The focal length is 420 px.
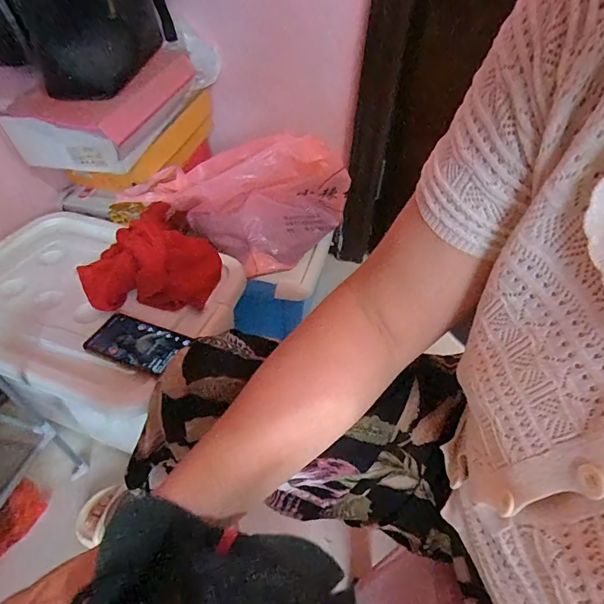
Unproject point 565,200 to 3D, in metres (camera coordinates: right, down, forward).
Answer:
(0.113, -0.043, 0.179)

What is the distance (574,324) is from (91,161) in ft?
2.73

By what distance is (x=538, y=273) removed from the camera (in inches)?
7.95

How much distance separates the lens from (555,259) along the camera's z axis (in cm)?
19.3

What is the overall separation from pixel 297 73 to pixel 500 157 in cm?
111.1

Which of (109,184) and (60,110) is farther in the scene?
(109,184)

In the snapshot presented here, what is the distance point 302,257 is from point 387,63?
0.44m

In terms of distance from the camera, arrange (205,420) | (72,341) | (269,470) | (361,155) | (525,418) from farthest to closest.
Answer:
(361,155)
(72,341)
(205,420)
(269,470)
(525,418)

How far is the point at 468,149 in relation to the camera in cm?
21.8

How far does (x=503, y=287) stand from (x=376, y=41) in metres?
0.81

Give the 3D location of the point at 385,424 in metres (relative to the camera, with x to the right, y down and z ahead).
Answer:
(0.070, 0.103, 0.353)

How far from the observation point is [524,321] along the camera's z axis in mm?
217

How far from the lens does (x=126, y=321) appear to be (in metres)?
0.64

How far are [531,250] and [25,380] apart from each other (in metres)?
0.63

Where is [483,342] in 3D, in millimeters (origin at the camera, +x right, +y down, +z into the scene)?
(108, 24, 249)

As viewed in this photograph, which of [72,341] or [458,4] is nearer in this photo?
[72,341]

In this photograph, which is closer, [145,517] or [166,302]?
[145,517]

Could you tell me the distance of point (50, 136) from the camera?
2.573ft

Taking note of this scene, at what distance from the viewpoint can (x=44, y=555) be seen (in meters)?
0.68

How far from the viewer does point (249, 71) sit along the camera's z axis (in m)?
1.04

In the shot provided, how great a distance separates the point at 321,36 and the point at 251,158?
0.58 metres

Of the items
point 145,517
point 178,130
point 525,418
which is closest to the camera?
point 145,517

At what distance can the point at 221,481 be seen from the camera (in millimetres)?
265
